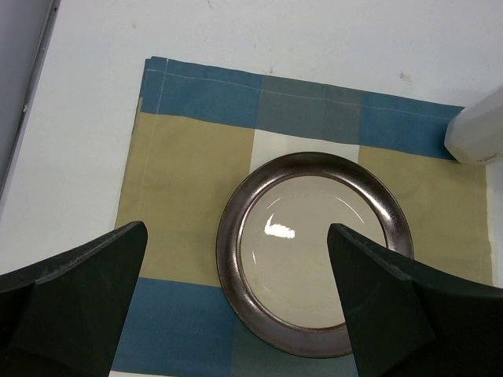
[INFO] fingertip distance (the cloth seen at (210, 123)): 0.26 m.
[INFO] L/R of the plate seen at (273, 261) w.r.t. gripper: Right.
